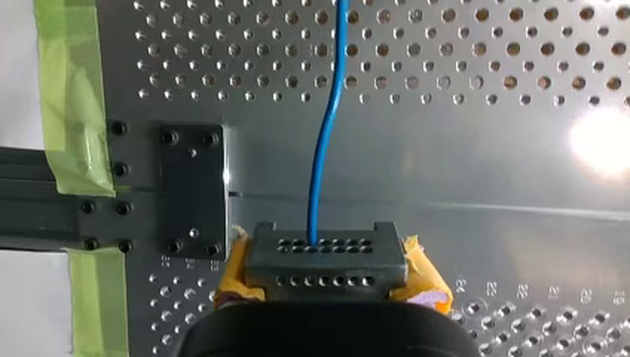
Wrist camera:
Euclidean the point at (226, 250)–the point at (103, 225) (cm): 10.3
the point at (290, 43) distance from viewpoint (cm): 30.0
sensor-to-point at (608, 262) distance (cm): 29.1
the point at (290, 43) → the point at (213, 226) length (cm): 14.1
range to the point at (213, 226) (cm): 33.0
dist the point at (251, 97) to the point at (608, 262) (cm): 26.1
